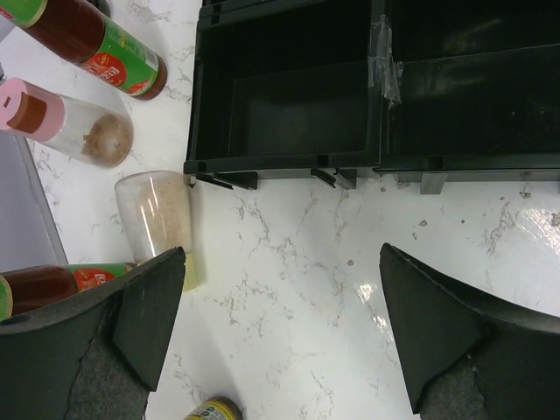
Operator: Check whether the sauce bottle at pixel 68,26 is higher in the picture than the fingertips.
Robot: yes
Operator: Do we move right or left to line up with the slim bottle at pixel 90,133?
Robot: left
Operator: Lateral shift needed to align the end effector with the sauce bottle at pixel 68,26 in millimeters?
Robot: left: 170 millimetres
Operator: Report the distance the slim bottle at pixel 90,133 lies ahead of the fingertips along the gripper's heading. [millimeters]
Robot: about 193 millimetres
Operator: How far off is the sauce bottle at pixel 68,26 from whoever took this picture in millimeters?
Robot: about 269 millimetres
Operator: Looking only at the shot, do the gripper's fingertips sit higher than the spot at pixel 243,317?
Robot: yes
